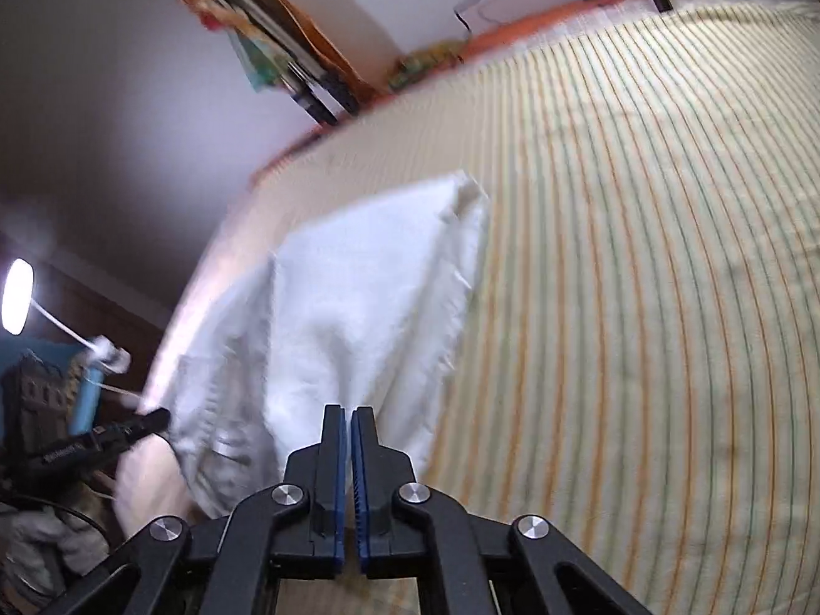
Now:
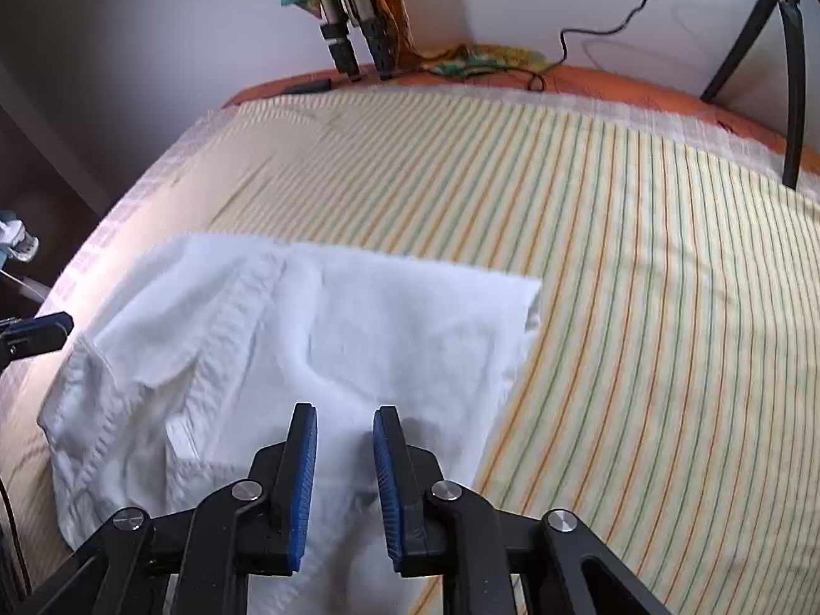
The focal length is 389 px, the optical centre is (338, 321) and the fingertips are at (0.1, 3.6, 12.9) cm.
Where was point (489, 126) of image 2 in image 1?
[433, 107]
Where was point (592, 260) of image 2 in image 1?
[517, 149]
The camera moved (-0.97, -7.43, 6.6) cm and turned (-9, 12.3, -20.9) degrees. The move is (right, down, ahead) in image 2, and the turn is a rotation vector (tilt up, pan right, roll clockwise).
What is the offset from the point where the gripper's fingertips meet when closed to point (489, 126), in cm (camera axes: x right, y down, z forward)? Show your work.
Match in image 1: (433, 107)
Lens distortion: large, but it has little effect on this depth
Corrected for the turn = (433, 107) rotated by (9, -12.3, 20.9) degrees = (438, 72)
Disparity in y = 72 - 126 = -54 px
Pixels from centre = 72 - 321 = -249 px
Depth = (focal length * move down - pixels from centre * move ahead) / disparity = (389 * (-7.43) - (-249) * 6.6) / (-54) = (-2890.27 - (-1643.4)) / (-54) = -1246.87 / (-54) = 23.1 cm
Right of the camera: about 10.5 cm
Down from the camera: about -13.6 cm
From the fingertips = (right, down, depth) - fingertips = (10.5, -13.6, 23.1) - (0.1, 3.6, 12.9) = (10.4, -17.2, 10.2) cm
If I closed now, would that point be between the fingertips? no
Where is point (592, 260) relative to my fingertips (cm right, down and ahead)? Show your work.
Match in image 1: (517, 149)
Lens distortion: too large to triangulate
Depth: about 14.7 cm
Right of the camera: about 11.5 cm
Down from the camera: about -2.8 cm
From the fingertips = (right, down, depth) - fingertips = (11.5, -2.8, 14.7) - (0.1, 3.6, 12.9) = (11.4, -6.4, 1.8) cm
If I closed now, would that point be between the fingertips? no
